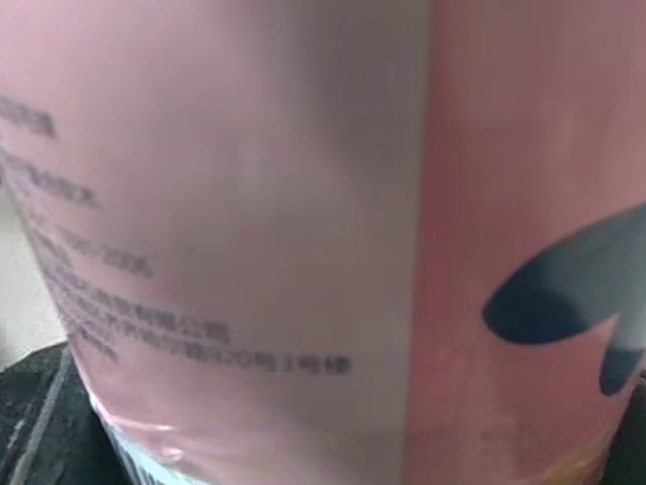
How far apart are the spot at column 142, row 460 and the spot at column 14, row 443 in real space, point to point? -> Around 1.2 centimetres.
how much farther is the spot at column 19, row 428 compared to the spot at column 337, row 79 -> Around 2.1 centimetres.
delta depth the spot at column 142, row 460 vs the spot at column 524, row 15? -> Around 2.2 centimetres.
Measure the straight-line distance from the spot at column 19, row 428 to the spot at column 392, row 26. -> Around 5.0 centimetres.
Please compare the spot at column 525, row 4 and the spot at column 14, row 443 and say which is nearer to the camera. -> The spot at column 525, row 4.
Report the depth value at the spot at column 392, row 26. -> Around 3.7 centimetres.
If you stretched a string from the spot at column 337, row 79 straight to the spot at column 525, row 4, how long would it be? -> Around 1.1 centimetres.
